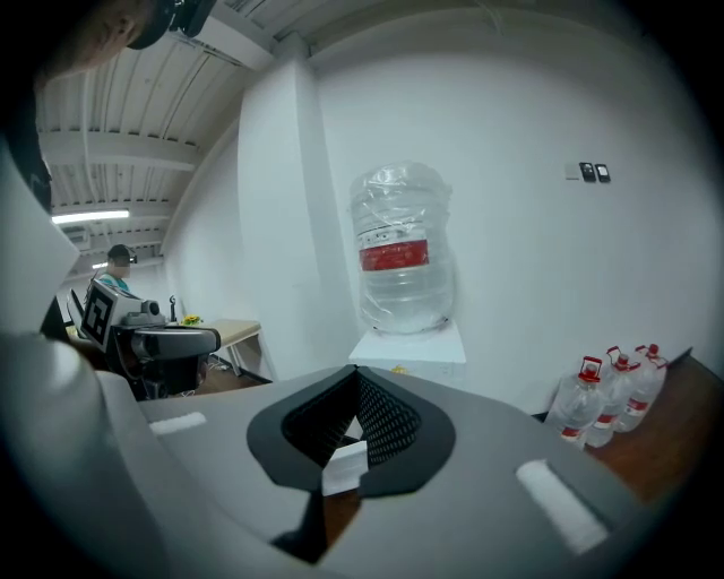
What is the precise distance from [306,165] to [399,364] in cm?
87.2

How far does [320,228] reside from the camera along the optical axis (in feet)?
2.429

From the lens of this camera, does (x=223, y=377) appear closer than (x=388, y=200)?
No

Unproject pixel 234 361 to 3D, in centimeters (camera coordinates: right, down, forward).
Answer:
(-156.6, 91.7, 171.7)

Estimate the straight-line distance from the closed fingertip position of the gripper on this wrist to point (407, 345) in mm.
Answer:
401

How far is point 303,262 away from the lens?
727 mm

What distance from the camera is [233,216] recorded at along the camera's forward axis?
4.175 feet

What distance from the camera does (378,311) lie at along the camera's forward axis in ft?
1.544

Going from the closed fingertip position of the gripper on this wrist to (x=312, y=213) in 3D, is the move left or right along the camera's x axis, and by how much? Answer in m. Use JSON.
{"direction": "left", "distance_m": 0.209}

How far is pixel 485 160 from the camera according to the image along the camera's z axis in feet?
1.885

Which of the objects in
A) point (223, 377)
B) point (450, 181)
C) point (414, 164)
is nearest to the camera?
point (414, 164)

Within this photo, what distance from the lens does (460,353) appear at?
14.81 inches

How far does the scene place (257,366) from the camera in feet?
5.082

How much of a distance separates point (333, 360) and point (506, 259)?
36.62 inches

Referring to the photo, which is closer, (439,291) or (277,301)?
(439,291)

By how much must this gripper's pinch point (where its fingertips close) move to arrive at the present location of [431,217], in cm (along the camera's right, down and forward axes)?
(16.5, -21.1, 25.4)

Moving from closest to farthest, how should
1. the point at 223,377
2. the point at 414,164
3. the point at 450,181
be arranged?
the point at 414,164, the point at 450,181, the point at 223,377

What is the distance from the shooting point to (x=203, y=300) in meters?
1.861

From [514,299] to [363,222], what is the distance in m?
0.774

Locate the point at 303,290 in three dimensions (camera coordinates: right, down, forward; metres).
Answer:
(-0.267, 0.015, 0.756)

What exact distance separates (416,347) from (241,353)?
2026mm

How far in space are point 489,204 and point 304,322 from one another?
1.021 m

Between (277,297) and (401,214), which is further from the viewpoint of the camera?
(277,297)

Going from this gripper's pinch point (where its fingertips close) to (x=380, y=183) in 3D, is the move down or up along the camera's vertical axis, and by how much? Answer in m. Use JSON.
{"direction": "up", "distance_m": 0.299}

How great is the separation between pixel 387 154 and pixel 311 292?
78.3cm

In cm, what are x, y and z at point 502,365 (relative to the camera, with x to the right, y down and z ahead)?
(73.8, 41.7, 70.2)

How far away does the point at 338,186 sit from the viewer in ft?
2.846
